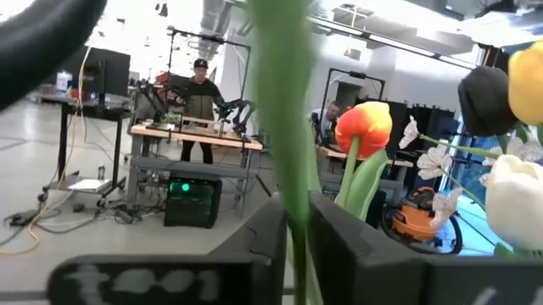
If a horizontal line sweeps up the photo from its bottom edge, which would it touch first, the leaf at (x=365, y=185) or the yellow tulip at (x=527, y=59)?
The leaf.
When swapping the leaf at (x=365, y=185) and the yellow tulip at (x=527, y=59), which object travels toward the right of the frame: the yellow tulip at (x=527, y=59) or the leaf at (x=365, y=185)?
The leaf.
Measuring each object's horizontal distance from the right edge of the image, which is closer, the yellow tulip at (x=527, y=59) or the leaf at (x=365, y=185)?
The yellow tulip.
